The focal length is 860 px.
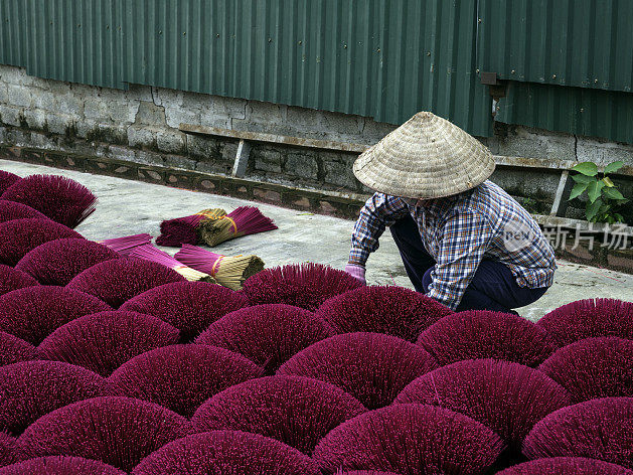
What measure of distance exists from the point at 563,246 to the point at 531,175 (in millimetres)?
553

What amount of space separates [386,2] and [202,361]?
4560 millimetres

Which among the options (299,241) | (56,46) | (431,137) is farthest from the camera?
(56,46)

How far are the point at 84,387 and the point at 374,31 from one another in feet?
15.5

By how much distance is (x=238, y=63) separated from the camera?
6483 mm

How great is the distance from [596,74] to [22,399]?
403 cm

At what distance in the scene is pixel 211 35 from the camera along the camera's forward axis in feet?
21.6

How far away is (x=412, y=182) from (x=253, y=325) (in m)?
1.18

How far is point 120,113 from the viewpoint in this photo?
753 cm

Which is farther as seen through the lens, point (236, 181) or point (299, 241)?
point (236, 181)

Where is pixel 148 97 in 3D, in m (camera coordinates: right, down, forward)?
(-1.43, -1.19, 7.28)

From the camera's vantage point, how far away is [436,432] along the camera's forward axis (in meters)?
1.10

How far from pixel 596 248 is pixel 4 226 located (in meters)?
3.41

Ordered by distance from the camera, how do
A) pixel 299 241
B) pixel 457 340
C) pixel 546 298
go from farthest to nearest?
pixel 299 241, pixel 546 298, pixel 457 340

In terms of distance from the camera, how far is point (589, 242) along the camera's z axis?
4717mm

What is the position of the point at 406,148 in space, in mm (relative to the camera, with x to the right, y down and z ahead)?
(275, -274, 2628)

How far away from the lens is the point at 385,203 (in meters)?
3.03

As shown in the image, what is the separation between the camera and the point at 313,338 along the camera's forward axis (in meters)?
1.52

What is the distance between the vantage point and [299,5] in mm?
6009

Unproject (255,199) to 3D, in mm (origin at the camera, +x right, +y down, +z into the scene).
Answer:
(-448, -276, 6257)

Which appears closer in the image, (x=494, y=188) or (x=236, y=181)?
(x=494, y=188)

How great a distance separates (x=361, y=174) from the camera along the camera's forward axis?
8.85ft

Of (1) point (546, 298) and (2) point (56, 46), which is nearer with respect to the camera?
(1) point (546, 298)
